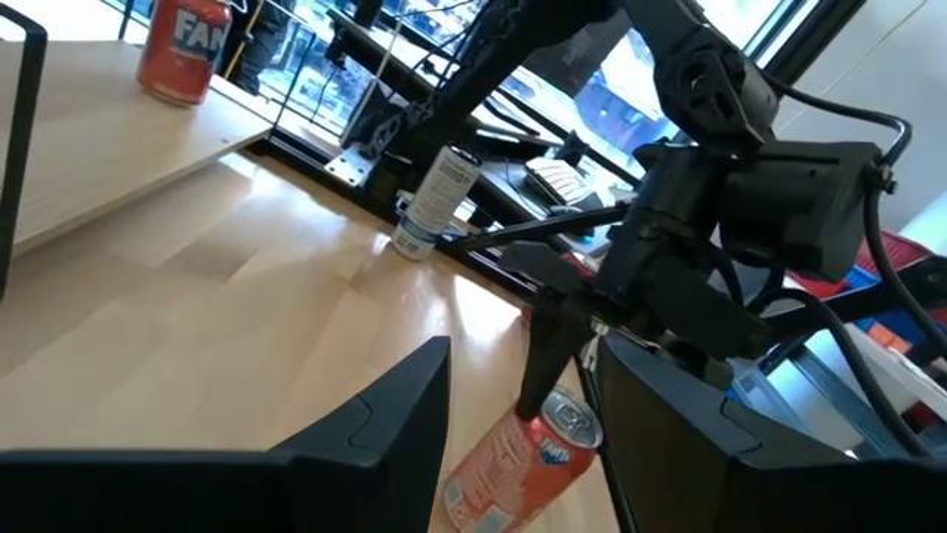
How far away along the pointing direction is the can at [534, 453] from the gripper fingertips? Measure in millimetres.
147 millimetres
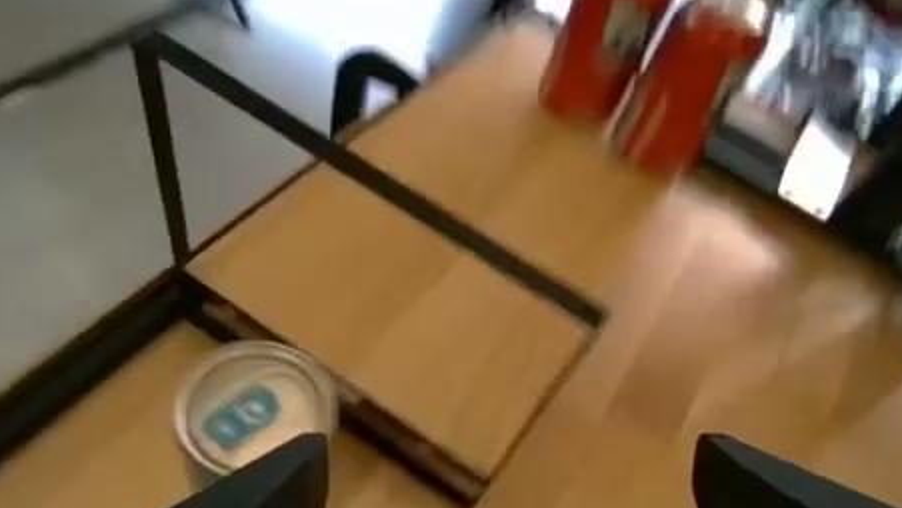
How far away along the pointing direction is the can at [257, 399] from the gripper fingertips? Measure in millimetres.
101 millimetres
